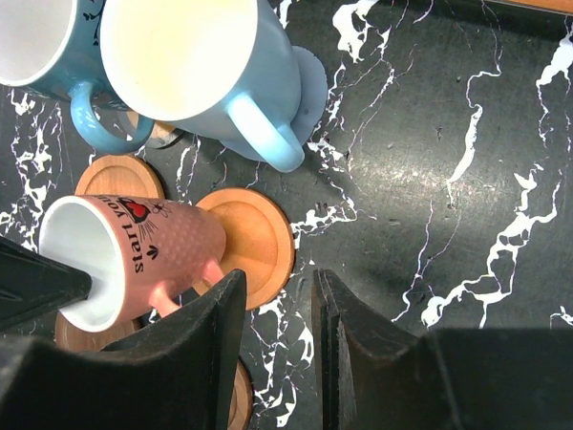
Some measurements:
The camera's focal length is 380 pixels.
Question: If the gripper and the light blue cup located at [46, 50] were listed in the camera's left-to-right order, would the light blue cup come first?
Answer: yes

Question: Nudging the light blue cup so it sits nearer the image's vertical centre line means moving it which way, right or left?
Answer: right

